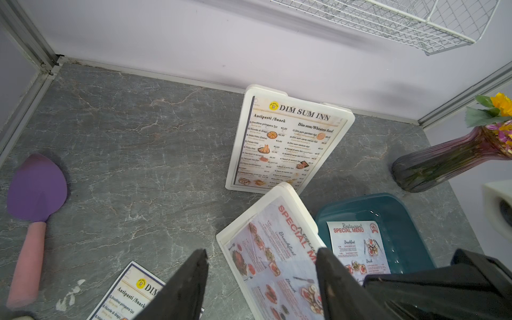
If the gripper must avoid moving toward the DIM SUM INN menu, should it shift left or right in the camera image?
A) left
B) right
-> A
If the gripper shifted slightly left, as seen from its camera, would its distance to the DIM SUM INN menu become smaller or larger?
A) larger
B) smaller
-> A
